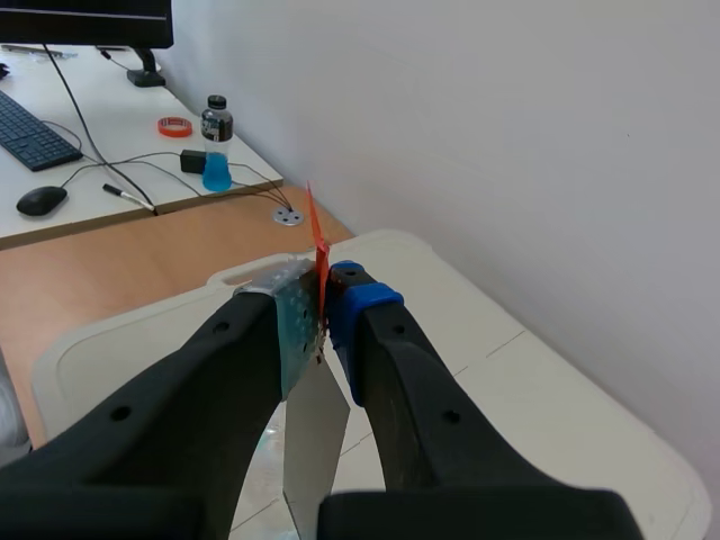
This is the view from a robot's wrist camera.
**Along the viewing direction, how far away is the spot at (188, 307) (millimetres)?**
526 mm

**is the spot at (188, 298) further away than 300 mm from cam**
yes

**which of the spot at (236, 154) and the spot at (432, 24) does the camera see from farther away**
the spot at (236, 154)

**If you stretched a string from the spot at (432, 24) straight to the spot at (188, 307), how long would it be (millimetres)?**
604 mm

**Estimate how far from the lens the spot at (360, 75) is. (Unit: millimetres)**
903 mm

**Which is farther from the spot the photo was taken from, the spot at (325, 34) or the spot at (106, 156)?**
the spot at (106, 156)

**Find the distance between the spot at (106, 156) and the spot at (360, 75). (Unit: millimetres)**
685 mm

